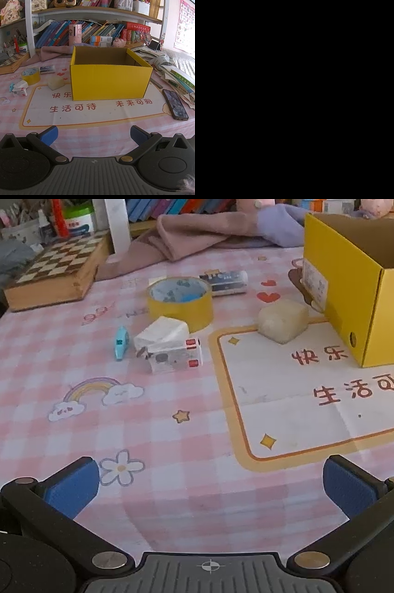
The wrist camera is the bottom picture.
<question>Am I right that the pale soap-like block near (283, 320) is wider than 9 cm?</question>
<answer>No.</answer>
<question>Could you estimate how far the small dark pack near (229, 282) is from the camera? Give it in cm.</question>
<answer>Maybe 49.1 cm.</answer>
